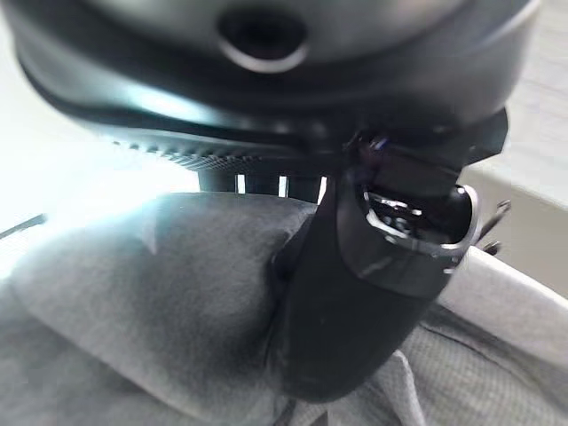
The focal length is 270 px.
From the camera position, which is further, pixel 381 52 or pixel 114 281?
pixel 114 281

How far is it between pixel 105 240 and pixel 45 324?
2.9cm

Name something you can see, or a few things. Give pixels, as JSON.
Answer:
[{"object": "cloth", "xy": [160, 292]}]

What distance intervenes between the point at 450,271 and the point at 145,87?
0.079m

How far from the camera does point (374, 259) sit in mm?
67

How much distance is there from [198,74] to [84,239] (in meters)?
0.070

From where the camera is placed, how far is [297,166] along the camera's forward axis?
0.076 m

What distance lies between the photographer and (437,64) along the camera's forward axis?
48 millimetres

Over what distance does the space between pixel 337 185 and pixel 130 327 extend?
0.074 m

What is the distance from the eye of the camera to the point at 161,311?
0.084m

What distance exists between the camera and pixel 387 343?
80mm

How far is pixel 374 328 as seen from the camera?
0.254ft

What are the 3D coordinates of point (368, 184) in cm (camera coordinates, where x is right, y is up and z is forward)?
(1.9, 1.0, 7.0)

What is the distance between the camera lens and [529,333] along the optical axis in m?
0.092

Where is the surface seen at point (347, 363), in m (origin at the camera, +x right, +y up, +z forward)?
(0.015, -0.043, 0.083)

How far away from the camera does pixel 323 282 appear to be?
0.075 meters
